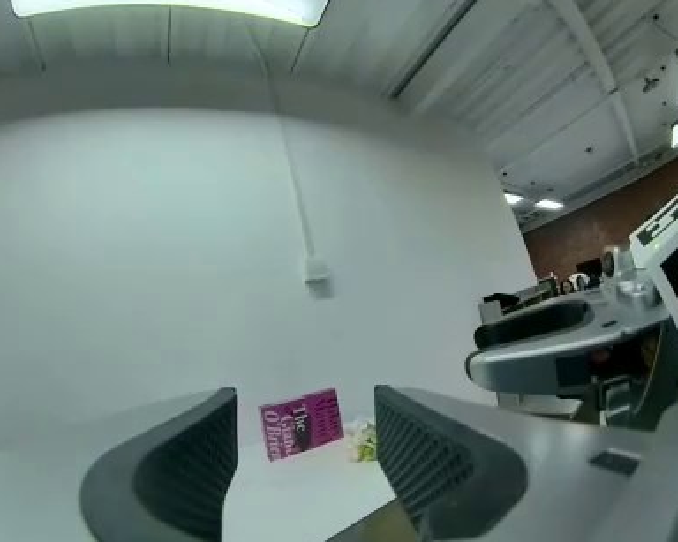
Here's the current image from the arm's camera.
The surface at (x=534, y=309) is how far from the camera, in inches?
The surface at (x=534, y=309) sits about 8.4 inches away.

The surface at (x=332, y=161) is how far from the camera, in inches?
The surface at (x=332, y=161) sits about 49.1 inches away.

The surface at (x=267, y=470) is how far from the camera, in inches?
The surface at (x=267, y=470) sits about 23.0 inches away.

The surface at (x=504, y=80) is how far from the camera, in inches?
The surface at (x=504, y=80) sits about 65.8 inches away.

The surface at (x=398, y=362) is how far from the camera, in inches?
The surface at (x=398, y=362) sits about 43.4 inches away.

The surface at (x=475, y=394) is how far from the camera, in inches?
The surface at (x=475, y=394) sits about 50.1 inches away.

